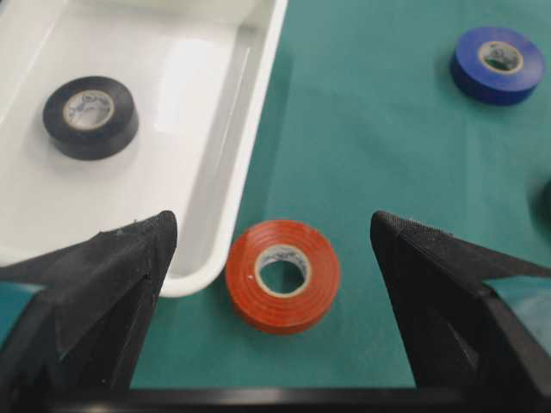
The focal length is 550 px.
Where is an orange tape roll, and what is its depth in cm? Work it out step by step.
Pixel: (276, 313)
Opposite edges: (225, 277), (339, 277)
Span in the image = 339 - 225 = 114 px
True span ≈ 7.3 cm
Distance from the camera = focal length × true span / span in the image = 550 × 7.3 / 114 = 35.2 cm
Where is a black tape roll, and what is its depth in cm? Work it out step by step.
Pixel: (89, 116)
Opposite edges: (48, 132), (133, 104)
Span in the image = √((133 - 48)² + (132 - 104)²) = 89 px
True span ≈ 6.5 cm
Distance from the camera = focal length × true span / span in the image = 550 × 6.5 / 89 = 40.2 cm
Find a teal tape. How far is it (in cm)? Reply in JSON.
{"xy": [527, 294], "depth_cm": 9.5}
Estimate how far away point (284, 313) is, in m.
0.340
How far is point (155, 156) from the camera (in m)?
0.417
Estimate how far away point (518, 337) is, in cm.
8.9
